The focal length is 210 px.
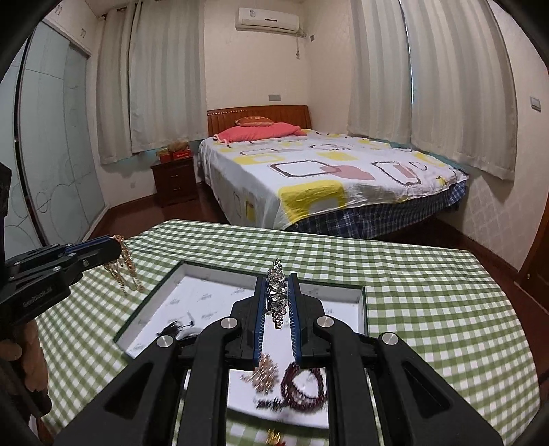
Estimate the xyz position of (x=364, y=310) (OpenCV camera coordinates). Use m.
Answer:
(0.121, 0.112, 0.258)

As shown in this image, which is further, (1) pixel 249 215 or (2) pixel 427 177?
(2) pixel 427 177

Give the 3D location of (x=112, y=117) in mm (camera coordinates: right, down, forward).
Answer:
(-1817, -1235, 1532)

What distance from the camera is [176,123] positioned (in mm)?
1944

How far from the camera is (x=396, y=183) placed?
2.509 feet

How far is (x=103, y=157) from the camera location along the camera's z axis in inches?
66.56

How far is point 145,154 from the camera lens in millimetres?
1997

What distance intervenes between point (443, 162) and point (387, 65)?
37.97 inches

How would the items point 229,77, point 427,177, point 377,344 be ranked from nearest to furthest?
1. point 377,344
2. point 427,177
3. point 229,77

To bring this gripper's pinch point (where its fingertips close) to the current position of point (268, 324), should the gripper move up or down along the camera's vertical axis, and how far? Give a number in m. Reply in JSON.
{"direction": "down", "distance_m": 0.101}

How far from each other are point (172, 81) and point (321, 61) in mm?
1820

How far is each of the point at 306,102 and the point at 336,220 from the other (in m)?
2.632

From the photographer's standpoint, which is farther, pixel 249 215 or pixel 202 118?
pixel 202 118

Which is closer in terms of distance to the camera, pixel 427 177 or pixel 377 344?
pixel 377 344

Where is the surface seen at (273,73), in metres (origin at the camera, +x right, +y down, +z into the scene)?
(-0.047, -2.065, 2.218)

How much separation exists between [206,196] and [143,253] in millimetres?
1838

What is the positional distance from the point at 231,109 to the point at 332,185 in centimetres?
216.7

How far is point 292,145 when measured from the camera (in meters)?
1.401

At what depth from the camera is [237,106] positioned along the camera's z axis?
2261 millimetres

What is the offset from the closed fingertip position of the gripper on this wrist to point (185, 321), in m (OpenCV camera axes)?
(-0.146, 0.108, 0.160)

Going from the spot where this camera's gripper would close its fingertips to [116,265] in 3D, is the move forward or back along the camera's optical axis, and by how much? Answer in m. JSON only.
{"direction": "forward", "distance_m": 0.020}

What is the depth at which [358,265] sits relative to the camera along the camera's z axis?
0.415 meters

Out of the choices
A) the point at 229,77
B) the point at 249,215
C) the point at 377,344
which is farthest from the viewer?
the point at 229,77

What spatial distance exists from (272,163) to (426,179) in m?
0.807

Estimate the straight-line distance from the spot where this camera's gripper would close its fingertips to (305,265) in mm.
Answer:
298

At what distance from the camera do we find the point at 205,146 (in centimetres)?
190.9

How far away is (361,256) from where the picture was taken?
0.441m
